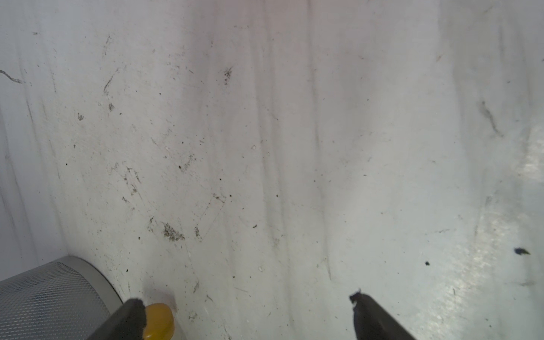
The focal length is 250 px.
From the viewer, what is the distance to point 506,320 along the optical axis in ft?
0.54

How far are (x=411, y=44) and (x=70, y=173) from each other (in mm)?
372

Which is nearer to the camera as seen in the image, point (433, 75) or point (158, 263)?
point (433, 75)

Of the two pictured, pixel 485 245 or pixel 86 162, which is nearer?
pixel 485 245

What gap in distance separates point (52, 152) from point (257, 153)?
296 millimetres

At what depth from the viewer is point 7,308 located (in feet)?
0.75

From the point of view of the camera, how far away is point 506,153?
15.1cm

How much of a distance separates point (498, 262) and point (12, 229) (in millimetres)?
605

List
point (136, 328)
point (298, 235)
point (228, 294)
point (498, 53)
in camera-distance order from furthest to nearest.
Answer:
point (228, 294)
point (298, 235)
point (498, 53)
point (136, 328)

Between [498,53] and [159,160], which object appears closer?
[498,53]

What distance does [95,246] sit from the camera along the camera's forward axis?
0.30 m

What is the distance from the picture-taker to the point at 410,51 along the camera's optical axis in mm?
157

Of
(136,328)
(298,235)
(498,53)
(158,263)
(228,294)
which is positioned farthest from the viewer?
(158,263)

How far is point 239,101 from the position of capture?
0.656 ft

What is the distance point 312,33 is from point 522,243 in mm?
167

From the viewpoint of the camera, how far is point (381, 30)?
0.16 metres

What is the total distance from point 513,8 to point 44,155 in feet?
1.54

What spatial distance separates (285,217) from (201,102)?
11.5 cm

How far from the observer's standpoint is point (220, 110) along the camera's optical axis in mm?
207

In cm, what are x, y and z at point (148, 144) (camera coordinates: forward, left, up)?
(24.1, 12.5, 2.4)

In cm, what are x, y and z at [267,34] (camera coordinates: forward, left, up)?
(18.4, 0.4, 9.3)

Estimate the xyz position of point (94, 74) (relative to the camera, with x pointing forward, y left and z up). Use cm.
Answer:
(25.4, 19.4, 9.7)

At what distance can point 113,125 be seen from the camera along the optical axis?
0.836 feet
